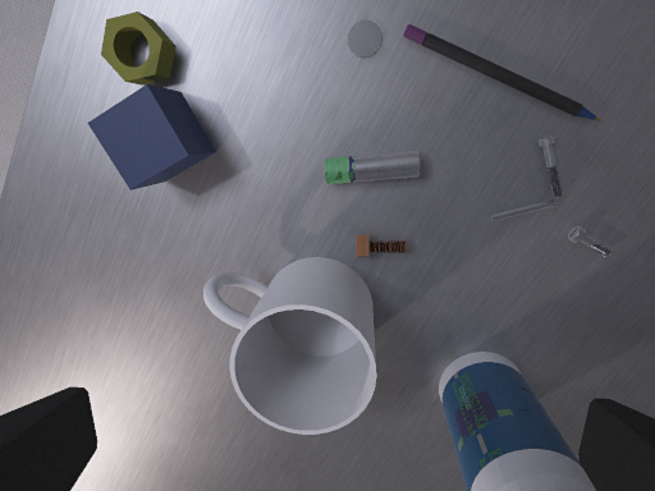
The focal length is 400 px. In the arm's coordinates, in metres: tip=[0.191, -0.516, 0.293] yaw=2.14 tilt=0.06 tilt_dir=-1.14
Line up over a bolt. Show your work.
Bolt: pixel (378, 247)
Going straight down, the gripper lands at: (355, 211)
Offset right in the image ≈ 0.018 m
Offset up in the image ≈ -0.024 m
Image right, in the arm's axes = (cos(yaw), sin(yaw)) = (cos(2.14), sin(2.14)) = (-0.539, 0.842)
Image up, in the arm's axes = (-sin(yaw), cos(yaw)) = (-0.842, -0.539)
Move = offset right * image right + offset up * image up = 0.018 * (-0.539, 0.842) + (-0.024) * (-0.842, -0.539) = (0.011, 0.028) m
Target = tip + move = (0.191, -0.516) + (0.011, 0.028) = (0.202, -0.488) m
Distance to move = sqrt(0.011^2 + 0.028^2) = 0.030 m
Lined up to begin with (within 0.02 m)? 0.030 >= 0.02, so no
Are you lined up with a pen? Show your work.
Pen: pixel (497, 72)
Going straight down, the gripper lands at: (355, 211)
Offset right in the image ≈ 0.089 m
Offset up in the image ≈ 0.095 m
Image right, in the arm's axes = (cos(yaw), sin(yaw)) = (cos(2.14), sin(2.14)) = (-0.539, 0.842)
Image up, in the arm's axes = (-sin(yaw), cos(yaw)) = (-0.842, -0.539)
Move = offset right * image right + offset up * image up = 0.089 * (-0.539, 0.842) + 0.095 * (-0.842, -0.539) = (-0.128, 0.024) m
Target = tip + move = (0.191, -0.516) + (-0.128, 0.024) = (0.063, -0.492) m
Distance to move = sqrt((-0.128)^2 + 0.024^2) = 0.130 m
Lined up (within 0.02 m)? 0.130 >= 0.02, so no
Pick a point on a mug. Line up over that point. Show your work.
Mug: pixel (302, 347)
Going straight down, the gripper lands at: (355, 211)
Offset right in the image ≈ -0.041 m
Offset up in the image ≈ -0.115 m
Image right, in the arm's axes = (cos(yaw), sin(yaw)) = (cos(2.14), sin(2.14)) = (-0.539, 0.842)
Image up, in the arm's axes = (-sin(yaw), cos(yaw)) = (-0.842, -0.539)
Move = offset right * image right + offset up * image up = -0.041 * (-0.539, 0.842) + (-0.115) * (-0.842, -0.539) = (0.119, 0.027) m
Target = tip + move = (0.191, -0.516) + (0.119, 0.027) = (0.310, -0.489) m
Distance to move = sqrt(0.119^2 + 0.027^2) = 0.122 m
Lined up to begin with (within 0.02 m)? 0.122 >= 0.02, so no
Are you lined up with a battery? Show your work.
Battery: pixel (372, 168)
Going straight down, the gripper lands at: (355, 211)
Offset right in the image ≈ 0.012 m
Offset up in the image ≈ 0.033 m
Image right, in the arm's axes = (cos(yaw), sin(yaw)) = (cos(2.14), sin(2.14)) = (-0.539, 0.842)
Image up, in the arm's axes = (-sin(yaw), cos(yaw)) = (-0.842, -0.539)
Move = offset right * image right + offset up * image up = 0.012 * (-0.539, 0.842) + 0.033 * (-0.842, -0.539) = (-0.034, -0.008) m
Target = tip + move = (0.191, -0.516) + (-0.034, -0.008) = (0.157, -0.524) m
Distance to move = sqrt((-0.034)^2 + (-0.008)^2) = 0.035 m
Lined up (within 0.02 m)? 0.035 >= 0.02, so no
